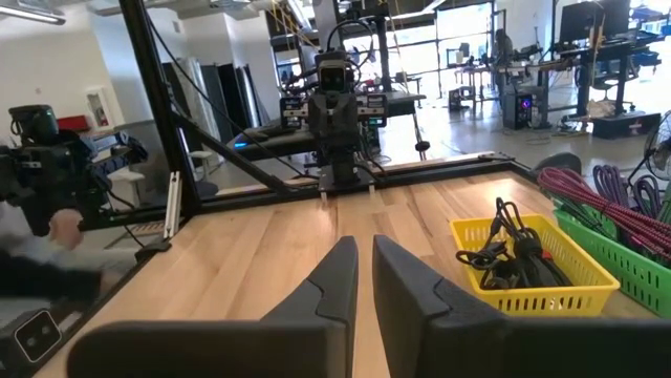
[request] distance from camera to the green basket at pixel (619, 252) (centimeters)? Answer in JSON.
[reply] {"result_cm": 32.1}
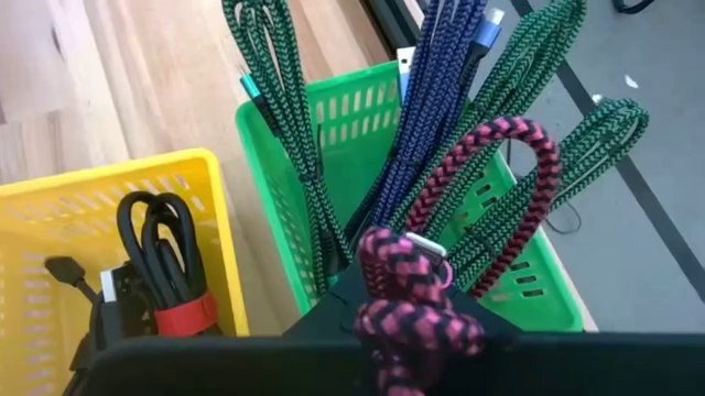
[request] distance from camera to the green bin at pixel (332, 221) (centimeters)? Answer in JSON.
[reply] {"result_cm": 16.3}
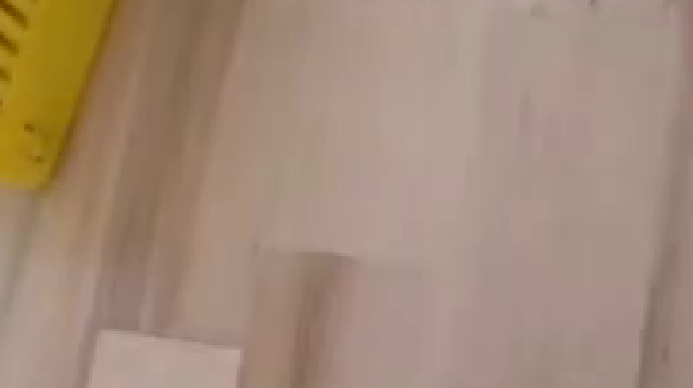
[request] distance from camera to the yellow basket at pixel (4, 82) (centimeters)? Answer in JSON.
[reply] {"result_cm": 21.6}
